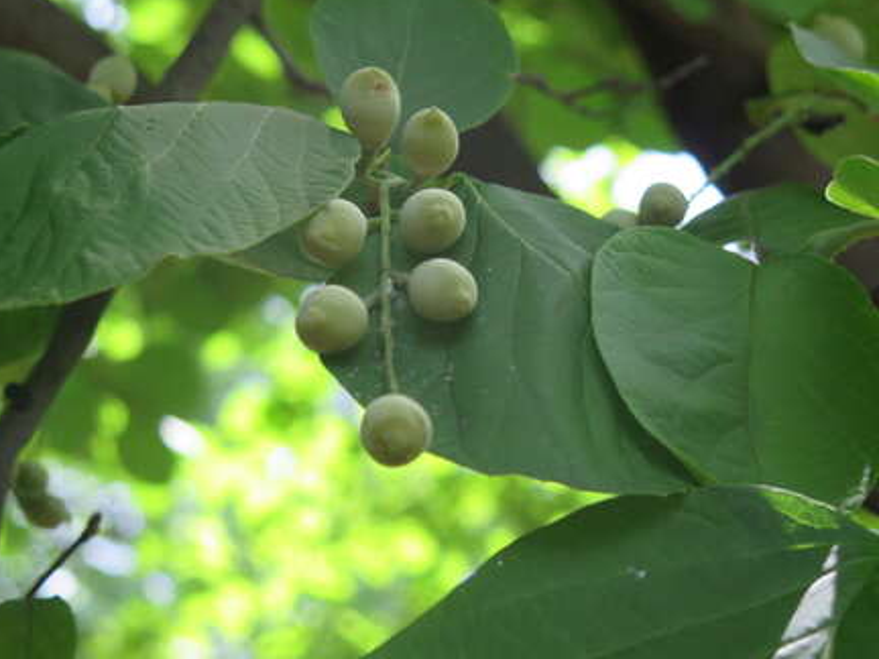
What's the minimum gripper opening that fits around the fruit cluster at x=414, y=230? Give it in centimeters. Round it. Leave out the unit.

3

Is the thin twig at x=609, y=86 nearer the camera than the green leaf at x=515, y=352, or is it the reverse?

green leaf

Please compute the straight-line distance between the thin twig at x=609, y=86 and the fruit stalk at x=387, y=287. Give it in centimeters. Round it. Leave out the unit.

33

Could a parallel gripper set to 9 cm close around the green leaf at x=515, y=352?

Yes

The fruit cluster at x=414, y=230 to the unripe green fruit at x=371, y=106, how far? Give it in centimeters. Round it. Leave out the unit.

3

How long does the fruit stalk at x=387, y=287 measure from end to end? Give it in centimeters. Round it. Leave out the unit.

4

